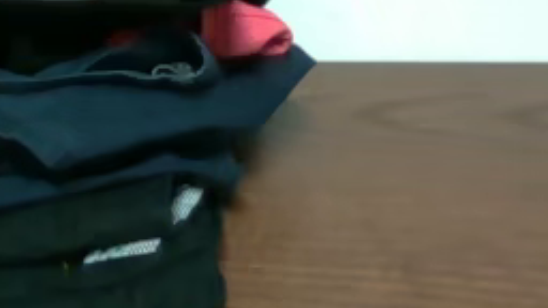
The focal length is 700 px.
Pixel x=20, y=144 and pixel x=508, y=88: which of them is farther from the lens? pixel x=508, y=88
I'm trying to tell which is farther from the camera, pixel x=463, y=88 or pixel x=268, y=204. pixel x=463, y=88
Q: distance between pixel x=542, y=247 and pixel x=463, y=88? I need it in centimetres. 20.2 centimeters
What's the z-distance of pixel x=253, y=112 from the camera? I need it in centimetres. 39.6 centimeters
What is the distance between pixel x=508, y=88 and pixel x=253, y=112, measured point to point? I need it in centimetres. 26.8 centimeters
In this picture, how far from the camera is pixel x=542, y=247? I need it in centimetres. 39.6 centimeters
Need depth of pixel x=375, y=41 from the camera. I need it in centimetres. 60.7 centimeters
